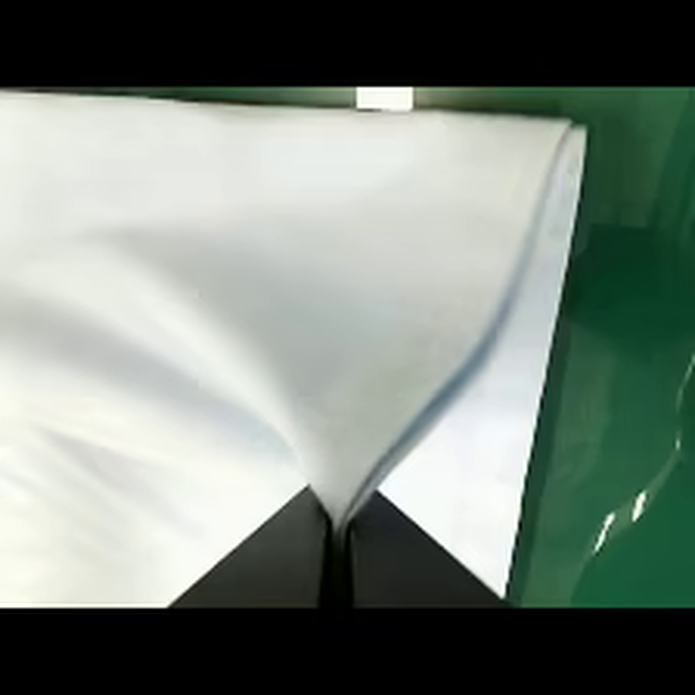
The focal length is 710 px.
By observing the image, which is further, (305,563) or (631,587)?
(631,587)

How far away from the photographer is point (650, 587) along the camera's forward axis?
8.91 inches

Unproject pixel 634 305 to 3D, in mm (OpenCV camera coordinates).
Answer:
(93, -23, 199)

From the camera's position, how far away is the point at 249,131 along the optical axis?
0.726 feet

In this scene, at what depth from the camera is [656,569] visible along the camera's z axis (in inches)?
8.79

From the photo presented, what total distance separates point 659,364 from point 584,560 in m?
0.071

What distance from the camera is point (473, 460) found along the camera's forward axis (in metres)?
0.233

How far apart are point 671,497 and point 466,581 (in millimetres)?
131

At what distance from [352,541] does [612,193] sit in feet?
0.406

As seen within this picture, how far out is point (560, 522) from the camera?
0.761 feet

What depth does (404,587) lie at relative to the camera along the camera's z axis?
111mm

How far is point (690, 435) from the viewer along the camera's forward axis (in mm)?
205

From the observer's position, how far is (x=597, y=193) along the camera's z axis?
0.633 ft

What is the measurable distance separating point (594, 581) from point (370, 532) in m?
0.135

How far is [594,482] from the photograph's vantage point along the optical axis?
223 mm

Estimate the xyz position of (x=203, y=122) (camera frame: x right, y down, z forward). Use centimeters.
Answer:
(-3.1, -8.4, 22.6)

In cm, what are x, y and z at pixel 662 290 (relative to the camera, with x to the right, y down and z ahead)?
(9.9, -2.6, 19.5)

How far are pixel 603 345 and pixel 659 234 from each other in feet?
0.111

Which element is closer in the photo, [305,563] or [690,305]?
[305,563]

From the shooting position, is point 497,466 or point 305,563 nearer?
point 305,563

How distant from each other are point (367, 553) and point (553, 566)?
0.137m
